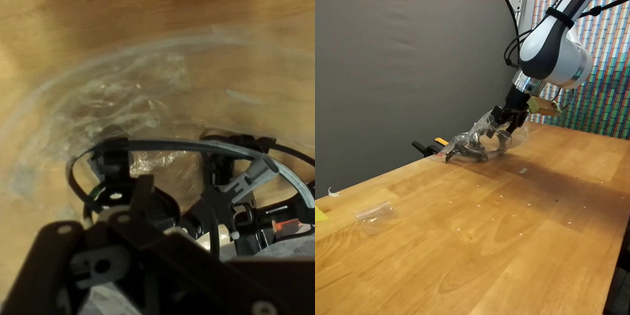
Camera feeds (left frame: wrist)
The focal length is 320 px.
**Question:** Give the depth of pixel (17, 141) relative to the camera. (in millimeters) Number only.
**Answer:** 229

**Question:** Give the depth of pixel (175, 257) relative to the camera. (in millimeters) Number only.
**Answer:** 87

**Question:** Give the depth of pixel (13, 293) relative to the camera. (in millimeters) Number only.
**Answer:** 83

**Question:** Give the depth of pixel (146, 149) relative to the camera. (in millimeters) Number only.
**Answer:** 219

**Question:** Give the depth of pixel (25, 112) relative to the camera. (in millimeters) Number only.
**Answer:** 215

**Question:** Give the depth of pixel (4, 67) relative to the camera. (in millimeters) Number only.
**Answer:** 196

